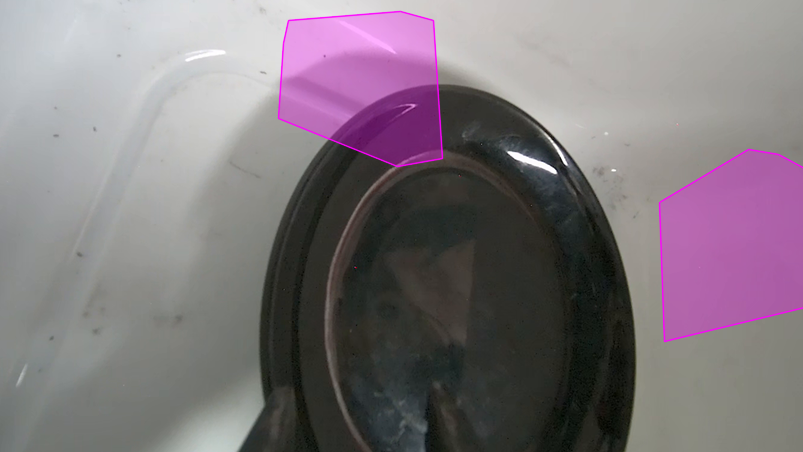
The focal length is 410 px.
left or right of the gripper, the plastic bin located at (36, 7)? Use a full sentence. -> To line up with the plastic bin located at (36, 7), the gripper must shift left.
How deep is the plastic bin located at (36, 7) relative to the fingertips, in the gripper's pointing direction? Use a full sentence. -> To be level with the plastic bin located at (36, 7), the gripper must still advance 53 millimeters.
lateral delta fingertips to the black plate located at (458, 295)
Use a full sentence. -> The arm's lateral step to align the jaws with the black plate located at (458, 295) is 36 millimeters to the right.
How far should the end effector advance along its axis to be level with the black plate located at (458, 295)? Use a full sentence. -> Projected onto the approach axis, the distance from the fingertips to the black plate located at (458, 295) comes to 46 millimeters.
